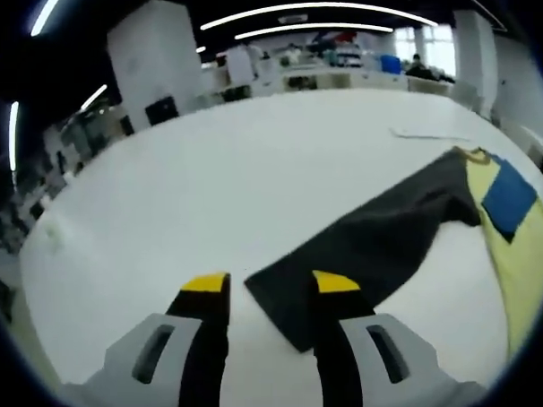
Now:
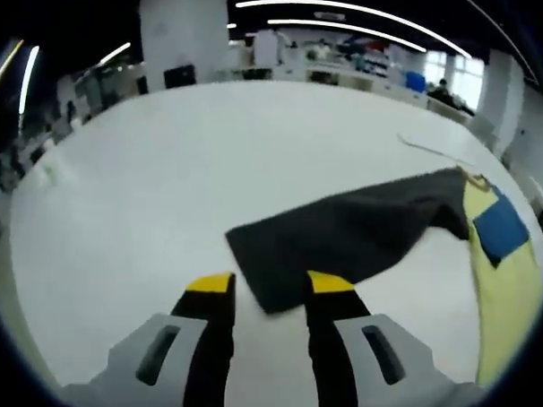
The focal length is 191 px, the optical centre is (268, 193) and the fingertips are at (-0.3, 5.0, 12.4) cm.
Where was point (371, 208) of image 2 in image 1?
[383, 220]
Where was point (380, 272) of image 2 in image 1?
[399, 287]
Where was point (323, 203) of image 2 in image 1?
[334, 229]
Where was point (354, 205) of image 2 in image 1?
[365, 225]
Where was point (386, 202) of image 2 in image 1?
[396, 209]
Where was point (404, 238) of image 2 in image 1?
[419, 244]
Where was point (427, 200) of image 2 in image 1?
[436, 197]
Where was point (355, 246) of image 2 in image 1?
[372, 268]
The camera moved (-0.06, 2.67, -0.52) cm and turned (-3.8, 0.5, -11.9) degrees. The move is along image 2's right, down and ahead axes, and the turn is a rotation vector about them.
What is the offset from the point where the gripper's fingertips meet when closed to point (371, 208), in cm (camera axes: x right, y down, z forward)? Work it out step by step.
Match in image 1: (383, 220)
Lens distortion: too large to triangulate
Estimated depth ≈ 17.3 cm
Right of the camera ≈ 10.5 cm
Down from the camera ≈ 1.5 cm
From the fingertips = (right, down, depth) - fingertips = (10.5, 1.5, 17.3) - (-0.3, 5.0, 12.4) = (10.8, -3.5, 4.9) cm
Would the fingertips close on that exact spot? no
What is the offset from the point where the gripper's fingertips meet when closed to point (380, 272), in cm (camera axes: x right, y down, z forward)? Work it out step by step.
Match in image 1: (399, 287)
Lens distortion: too large to triangulate
Estimated depth ≈ 13.6 cm
Right of the camera ≈ 9.9 cm
Down from the camera ≈ 7.0 cm
From the fingertips = (right, down, depth) - fingertips = (9.9, 7.0, 13.6) - (-0.3, 5.0, 12.4) = (10.2, 2.0, 1.2) cm
Would the fingertips close on that exact spot? no
